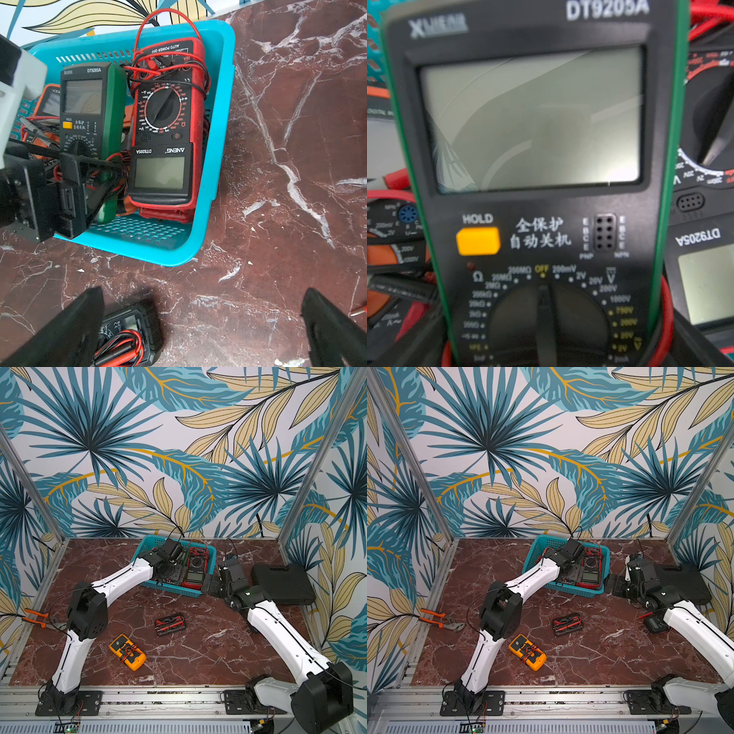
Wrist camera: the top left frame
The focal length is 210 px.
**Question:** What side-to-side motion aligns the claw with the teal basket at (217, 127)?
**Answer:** My estimate is 1.7 cm to the right.

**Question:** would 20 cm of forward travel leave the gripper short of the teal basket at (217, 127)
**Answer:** No

